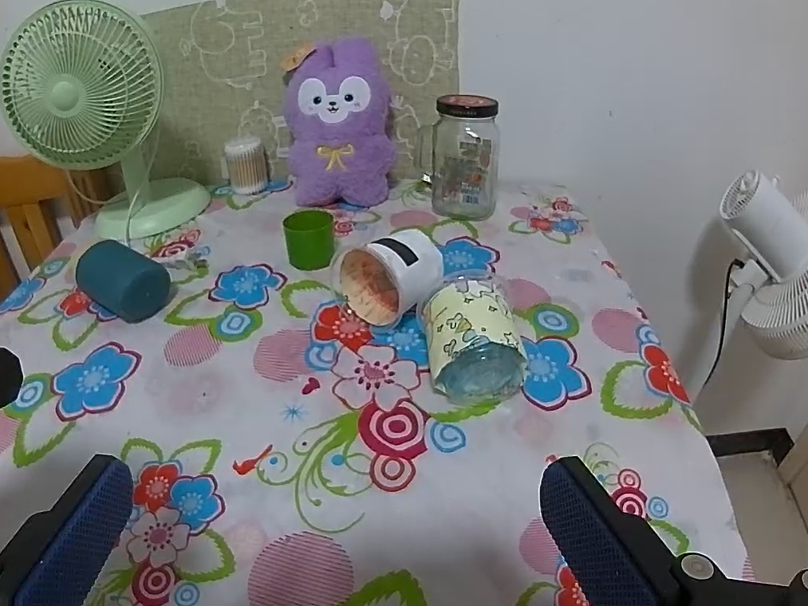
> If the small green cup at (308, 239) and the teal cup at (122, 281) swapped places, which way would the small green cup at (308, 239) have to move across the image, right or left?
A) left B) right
A
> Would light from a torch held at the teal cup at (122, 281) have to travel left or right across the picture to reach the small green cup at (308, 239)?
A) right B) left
A
